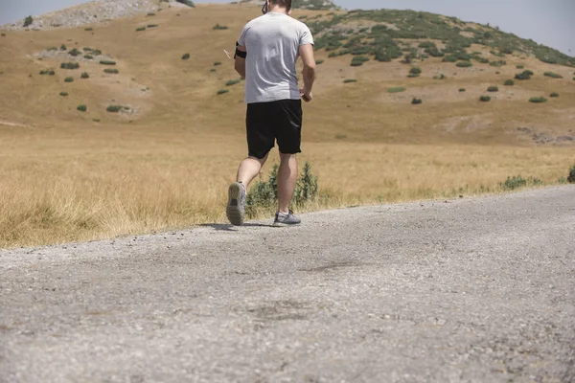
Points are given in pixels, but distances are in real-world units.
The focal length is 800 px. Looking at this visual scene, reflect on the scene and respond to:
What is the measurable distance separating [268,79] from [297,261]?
8.67ft

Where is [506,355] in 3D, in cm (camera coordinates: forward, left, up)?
(315, -87, -65)

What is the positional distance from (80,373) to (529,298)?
2.64 meters

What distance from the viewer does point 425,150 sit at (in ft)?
131

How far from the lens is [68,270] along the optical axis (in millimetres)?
4961

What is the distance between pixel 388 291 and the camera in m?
4.39

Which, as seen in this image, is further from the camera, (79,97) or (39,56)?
(39,56)

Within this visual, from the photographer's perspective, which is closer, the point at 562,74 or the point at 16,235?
the point at 16,235

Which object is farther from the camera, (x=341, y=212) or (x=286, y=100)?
(x=341, y=212)

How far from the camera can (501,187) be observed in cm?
1734

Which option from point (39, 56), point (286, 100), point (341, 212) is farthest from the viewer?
point (39, 56)

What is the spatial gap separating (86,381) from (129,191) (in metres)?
8.98

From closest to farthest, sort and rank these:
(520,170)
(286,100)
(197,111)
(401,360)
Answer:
(401,360) → (286,100) → (520,170) → (197,111)

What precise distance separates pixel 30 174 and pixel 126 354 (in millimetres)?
14319

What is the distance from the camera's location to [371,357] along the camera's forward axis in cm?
304

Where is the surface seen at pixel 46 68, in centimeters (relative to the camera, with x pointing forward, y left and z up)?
(6738, 2039, 1042)

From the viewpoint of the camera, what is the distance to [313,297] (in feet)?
13.6

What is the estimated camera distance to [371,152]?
126ft

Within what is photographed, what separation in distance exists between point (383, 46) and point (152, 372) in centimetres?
7266

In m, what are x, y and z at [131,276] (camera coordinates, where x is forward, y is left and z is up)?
(4.77, 0.93, -0.51)

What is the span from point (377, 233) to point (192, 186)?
20.0 ft

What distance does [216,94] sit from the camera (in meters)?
65.1

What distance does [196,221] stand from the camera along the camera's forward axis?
9750 mm
